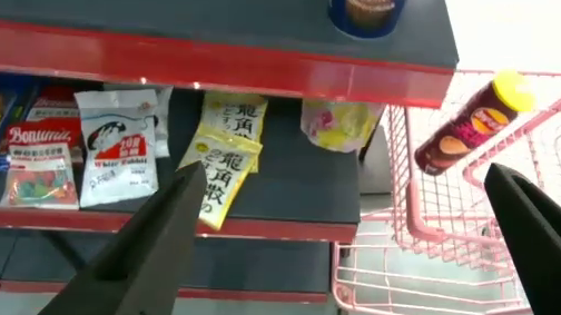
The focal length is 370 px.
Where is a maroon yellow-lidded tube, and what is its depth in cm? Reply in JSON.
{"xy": [503, 98], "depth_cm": 49.3}
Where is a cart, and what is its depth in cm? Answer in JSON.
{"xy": [424, 271], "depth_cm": 123.5}
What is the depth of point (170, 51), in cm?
30.8
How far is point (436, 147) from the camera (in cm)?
61.1
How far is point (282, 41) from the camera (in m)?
0.310
